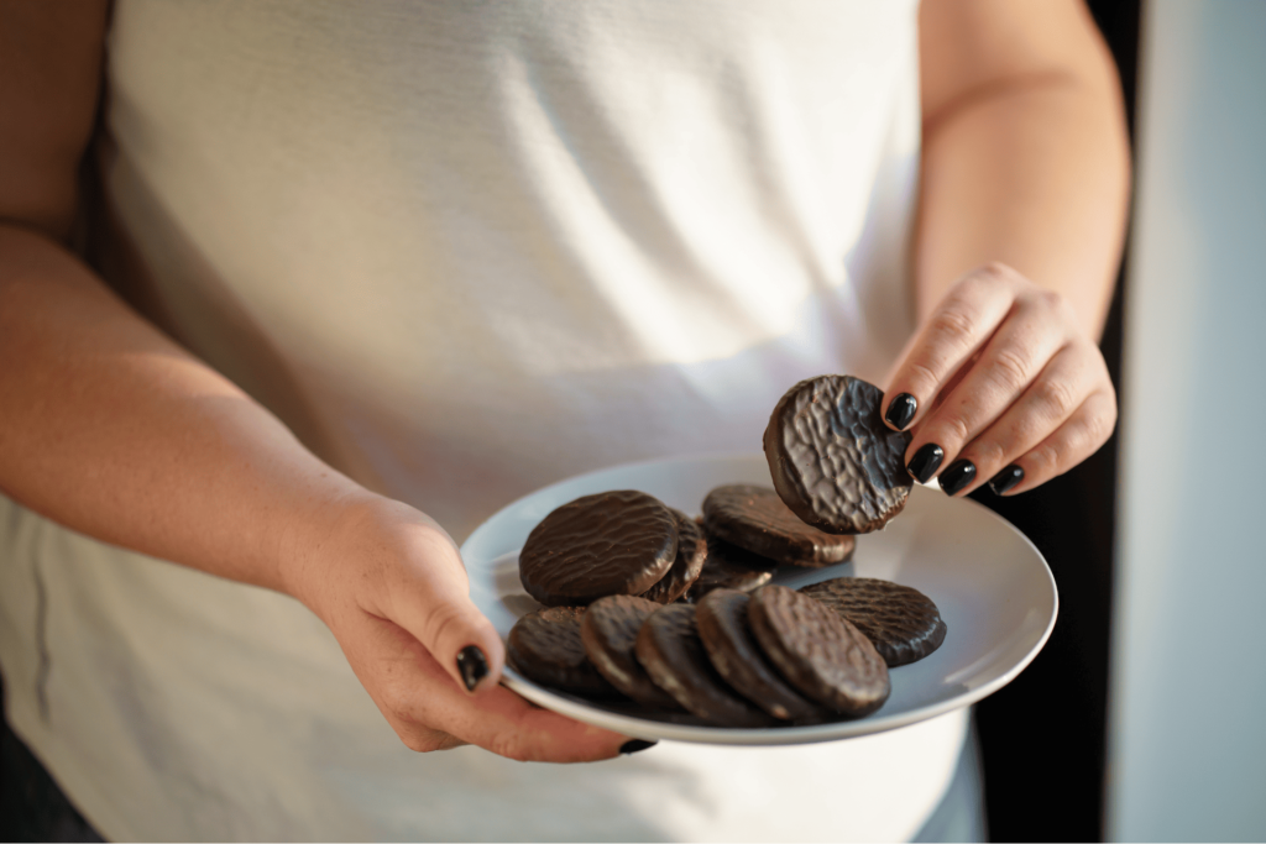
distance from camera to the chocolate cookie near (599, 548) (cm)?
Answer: 39.1 cm.
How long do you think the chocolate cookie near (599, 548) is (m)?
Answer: 0.062 m.
